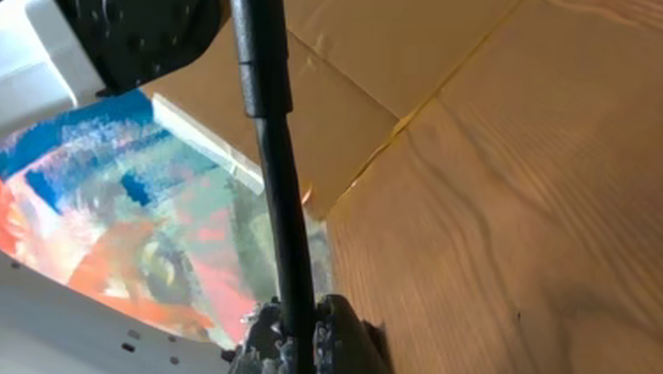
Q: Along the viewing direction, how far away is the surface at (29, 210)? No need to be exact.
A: The range from the camera to the surface at (29, 210) is 930 millimetres.
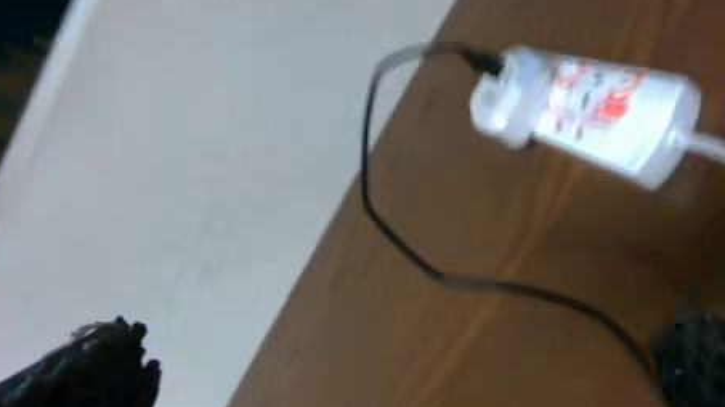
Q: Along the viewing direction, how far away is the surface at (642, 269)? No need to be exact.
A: The range from the camera to the surface at (642, 269) is 283 millimetres.
